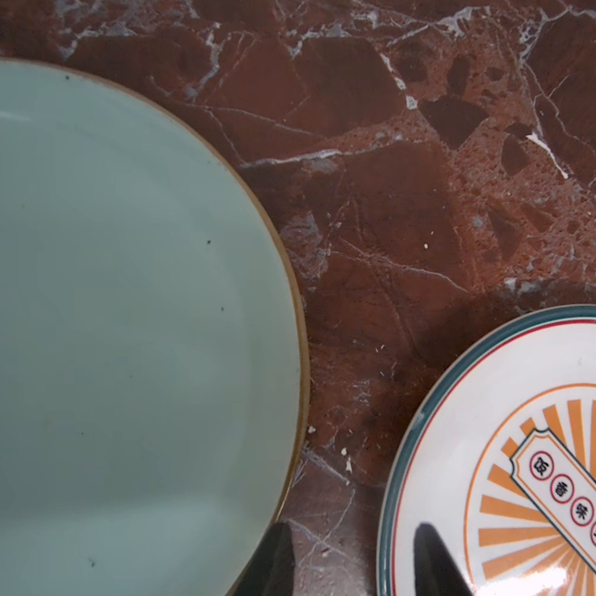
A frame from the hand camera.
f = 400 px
[request] Work out how far left or right the pale green plate near (68,337) is from the claw. I need it in cm.
[reply] Around 10.2 cm to the left.
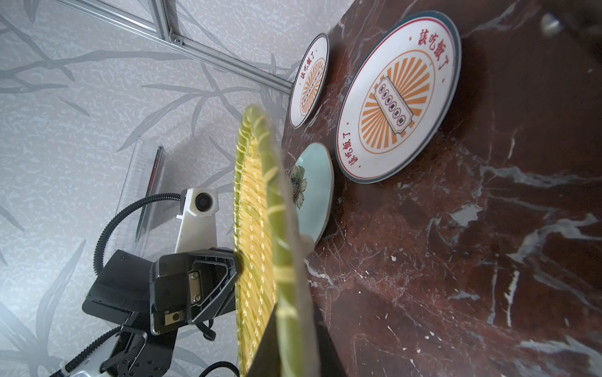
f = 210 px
[request] Work out how far left or right the pale green plate near (313,188) is from the claw. I need it in cm.
[reply] Around 3.3 cm to the right.
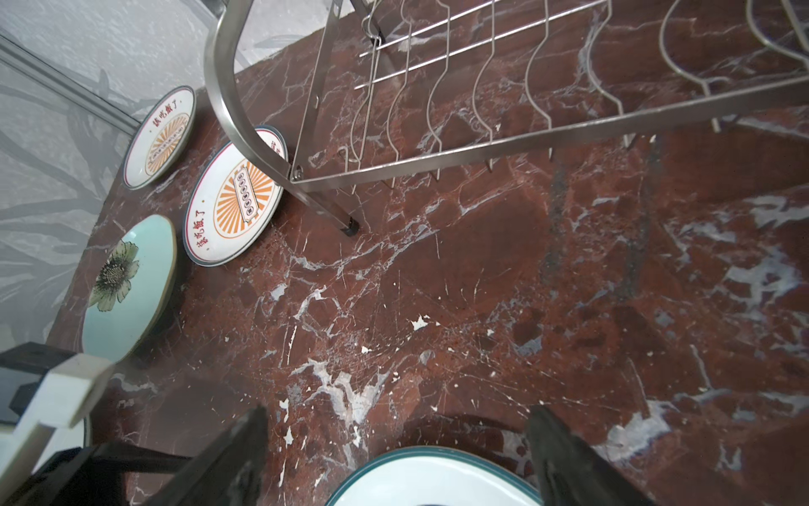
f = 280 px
[request] Work out how far left or right the cloud-outline plate near (433,477) is from the claw. I need it in cm.
[reply] Around 2.2 cm to the right.
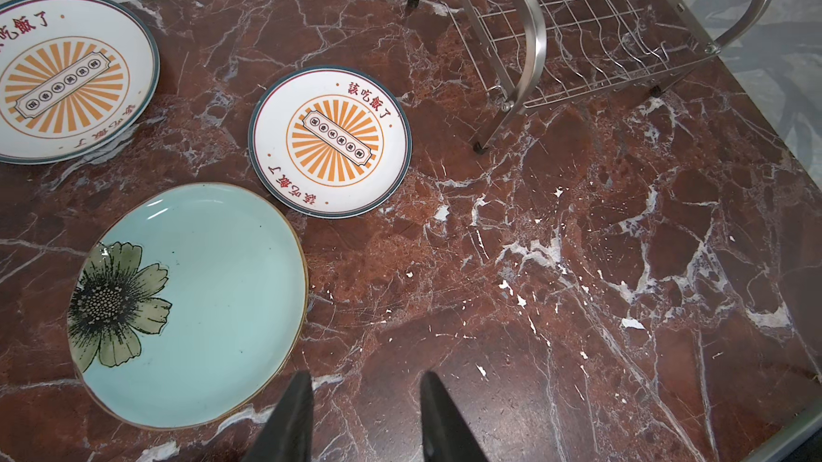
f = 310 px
[request] Work out how far left or right the pale green plate near (196,302) is from the claw. I need it in cm.
[reply] Around 16.3 cm to the left.
